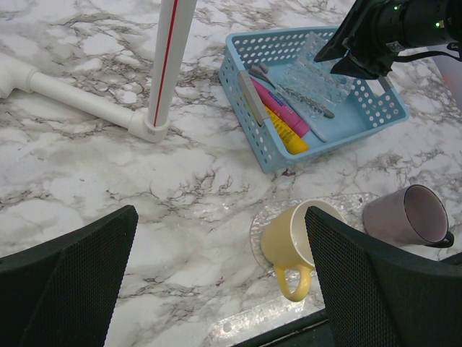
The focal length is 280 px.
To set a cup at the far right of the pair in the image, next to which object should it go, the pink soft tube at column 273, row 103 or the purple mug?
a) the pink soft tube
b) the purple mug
b
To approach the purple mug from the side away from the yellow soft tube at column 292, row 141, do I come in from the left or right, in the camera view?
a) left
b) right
b
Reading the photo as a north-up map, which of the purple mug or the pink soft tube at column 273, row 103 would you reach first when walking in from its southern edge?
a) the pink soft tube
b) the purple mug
b
